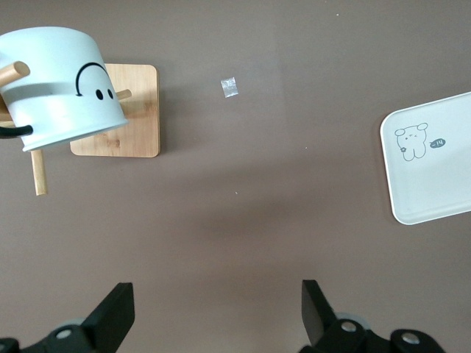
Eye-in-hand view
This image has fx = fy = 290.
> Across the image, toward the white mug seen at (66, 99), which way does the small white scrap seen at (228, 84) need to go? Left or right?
Left.
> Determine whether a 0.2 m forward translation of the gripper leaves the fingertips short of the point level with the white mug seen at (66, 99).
No.
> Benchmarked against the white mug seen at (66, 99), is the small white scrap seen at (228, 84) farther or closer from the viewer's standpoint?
Farther.
